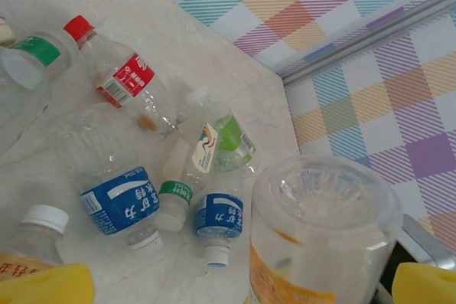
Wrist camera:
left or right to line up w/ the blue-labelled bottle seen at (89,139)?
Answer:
left
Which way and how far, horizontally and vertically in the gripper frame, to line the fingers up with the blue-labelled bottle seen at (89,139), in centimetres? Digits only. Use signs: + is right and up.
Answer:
(-13.7, -2.5)
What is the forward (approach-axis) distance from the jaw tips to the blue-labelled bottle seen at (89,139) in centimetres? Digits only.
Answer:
18.4
